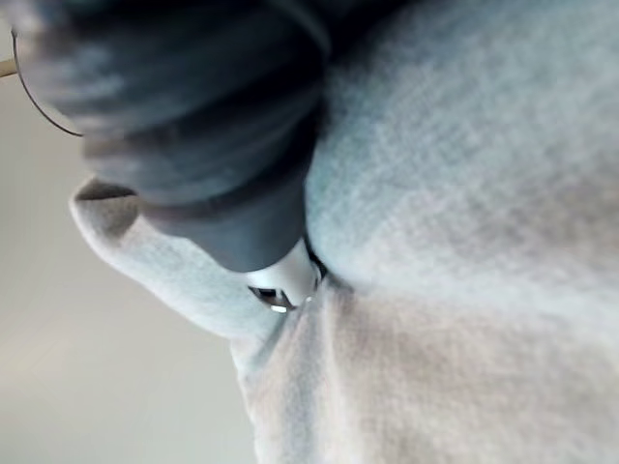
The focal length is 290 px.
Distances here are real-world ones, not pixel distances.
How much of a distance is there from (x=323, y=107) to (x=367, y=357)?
2.47 inches

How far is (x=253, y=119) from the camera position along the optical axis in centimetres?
6.2

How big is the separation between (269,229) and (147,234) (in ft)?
0.125

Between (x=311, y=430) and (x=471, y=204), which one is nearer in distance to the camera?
(x=471, y=204)

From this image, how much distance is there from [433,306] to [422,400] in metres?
0.023

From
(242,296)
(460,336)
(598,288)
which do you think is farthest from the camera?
(242,296)

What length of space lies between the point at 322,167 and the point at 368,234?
19mm

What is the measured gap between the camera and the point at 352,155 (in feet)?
0.205

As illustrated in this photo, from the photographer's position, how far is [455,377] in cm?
6.3

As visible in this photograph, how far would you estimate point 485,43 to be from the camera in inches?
1.71

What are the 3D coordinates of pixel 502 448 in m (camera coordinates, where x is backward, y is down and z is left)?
(-0.064, 0.045, -0.044)

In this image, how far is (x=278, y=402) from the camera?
0.104 metres

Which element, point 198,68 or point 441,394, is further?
point 441,394

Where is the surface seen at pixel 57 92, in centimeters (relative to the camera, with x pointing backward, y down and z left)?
(-4.7, -2.4, 3.9)

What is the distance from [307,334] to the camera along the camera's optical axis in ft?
0.320

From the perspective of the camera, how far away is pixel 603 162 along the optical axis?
3.9 centimetres

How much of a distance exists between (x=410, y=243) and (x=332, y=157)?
25mm

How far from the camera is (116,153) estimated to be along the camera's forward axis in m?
0.066

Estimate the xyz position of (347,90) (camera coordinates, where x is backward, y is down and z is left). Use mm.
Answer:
(-57, -30, -9)

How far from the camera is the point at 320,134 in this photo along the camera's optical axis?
0.067m

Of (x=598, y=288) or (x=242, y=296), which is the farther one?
(x=242, y=296)

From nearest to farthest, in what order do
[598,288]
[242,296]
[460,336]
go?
[598,288] < [460,336] < [242,296]

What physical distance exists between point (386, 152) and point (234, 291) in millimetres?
65
